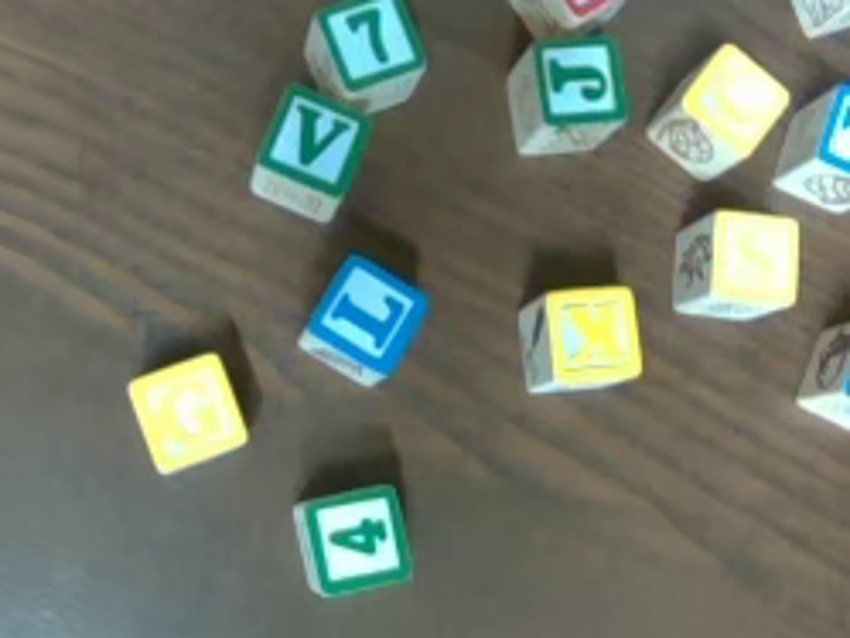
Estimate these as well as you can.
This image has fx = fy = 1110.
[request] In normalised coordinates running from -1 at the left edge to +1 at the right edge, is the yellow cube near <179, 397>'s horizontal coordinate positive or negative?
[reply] negative
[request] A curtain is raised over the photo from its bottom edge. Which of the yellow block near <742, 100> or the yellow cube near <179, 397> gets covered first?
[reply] the yellow cube
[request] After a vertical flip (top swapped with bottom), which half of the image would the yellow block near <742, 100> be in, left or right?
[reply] right
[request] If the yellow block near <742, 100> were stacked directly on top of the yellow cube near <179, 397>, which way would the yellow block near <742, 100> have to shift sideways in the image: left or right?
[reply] left
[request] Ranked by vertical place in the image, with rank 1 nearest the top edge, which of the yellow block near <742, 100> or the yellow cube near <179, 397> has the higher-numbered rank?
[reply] the yellow cube
